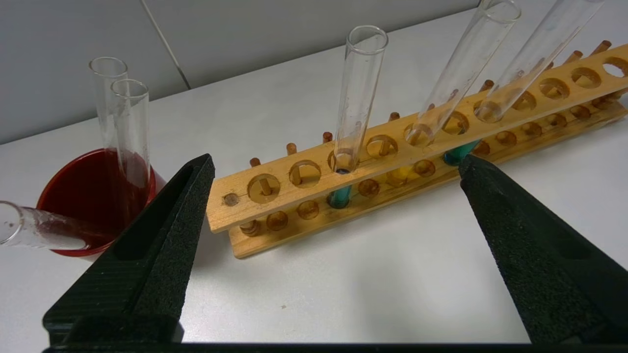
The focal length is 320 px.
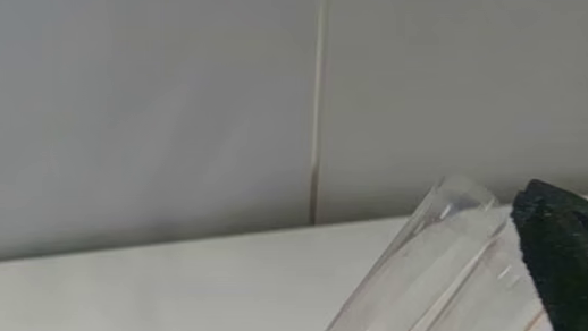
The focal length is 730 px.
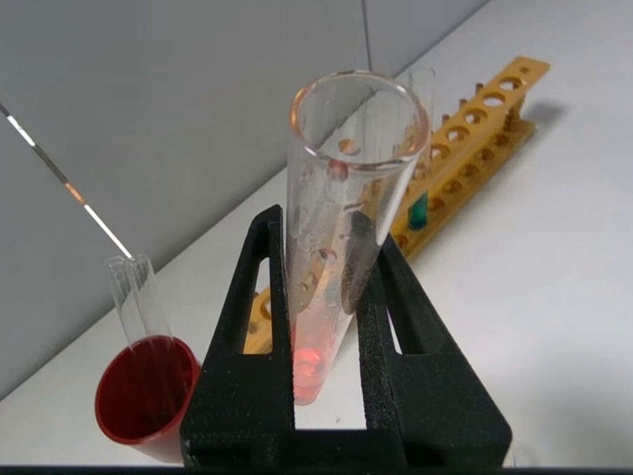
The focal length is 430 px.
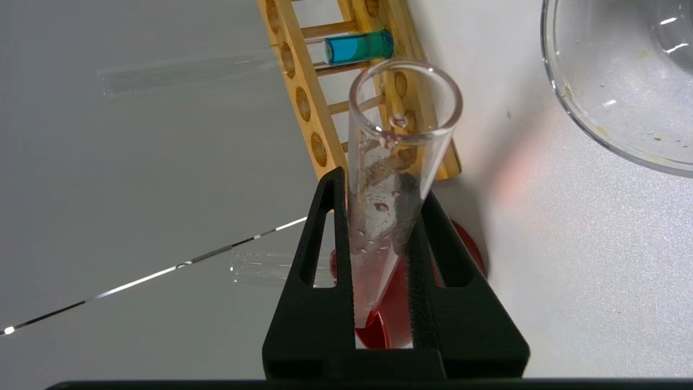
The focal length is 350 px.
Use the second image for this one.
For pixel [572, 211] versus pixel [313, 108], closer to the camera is pixel [572, 211].
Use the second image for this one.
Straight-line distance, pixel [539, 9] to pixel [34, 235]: twenty-six centimetres.
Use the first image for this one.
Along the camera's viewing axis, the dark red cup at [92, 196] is twenty-five centimetres out.
